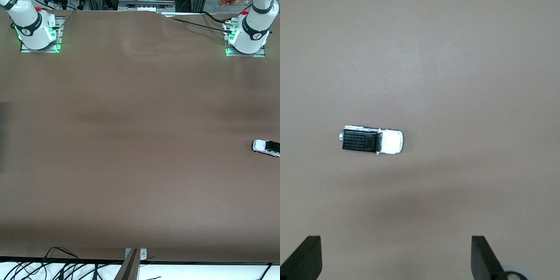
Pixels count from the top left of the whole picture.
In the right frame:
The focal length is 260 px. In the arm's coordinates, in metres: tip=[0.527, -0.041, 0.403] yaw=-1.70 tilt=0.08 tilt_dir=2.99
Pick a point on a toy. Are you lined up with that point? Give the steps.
Toy: pixel (371, 140)
Going straight down, the gripper lands at: (409, 141)
Offset right in the image ~ -0.076 m
Offset up in the image ~ 0.010 m
Image right, in the arm's axes = (cos(yaw), sin(yaw)) = (cos(-1.70), sin(-1.70)) = (-0.129, -0.992)
Image up, in the arm's axes = (-sin(yaw), cos(yaw)) = (0.992, -0.129)
Move = offset right * image right + offset up * image up = -0.076 * (-0.129, -0.992) + 0.010 * (0.992, -0.129) = (0.020, 0.074) m
Target = tip + move = (0.527, -0.041) + (0.020, 0.074) = (0.547, 0.033) m
Distance to move = sqrt(0.020**2 + 0.074**2) = 0.077 m
Lined up (within 0.02 m)? 0.077 >= 0.02, so no
